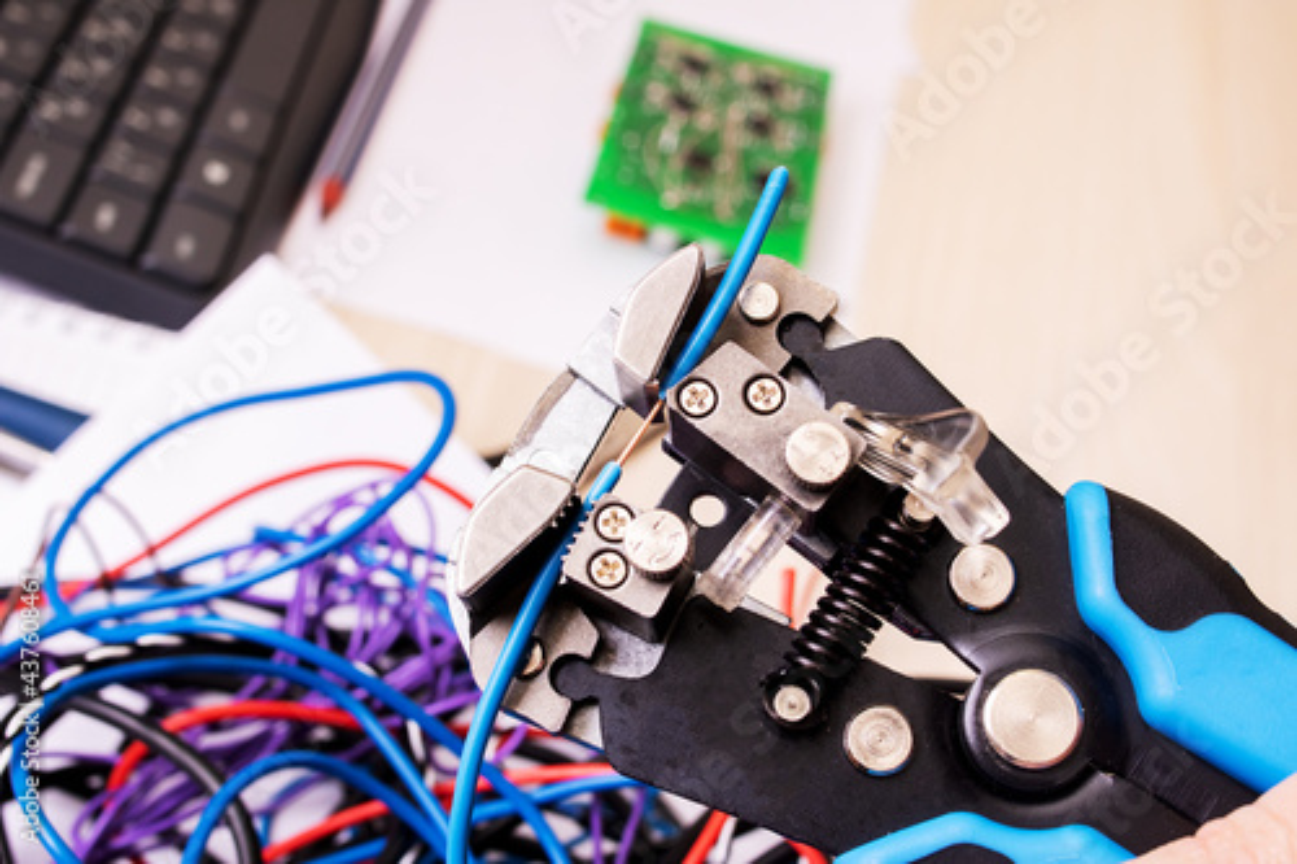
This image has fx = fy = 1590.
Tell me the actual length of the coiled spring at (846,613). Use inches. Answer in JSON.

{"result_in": 1.5}

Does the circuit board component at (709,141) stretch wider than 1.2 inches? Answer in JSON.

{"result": true}

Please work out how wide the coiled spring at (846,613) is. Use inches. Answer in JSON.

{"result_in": 0.4}

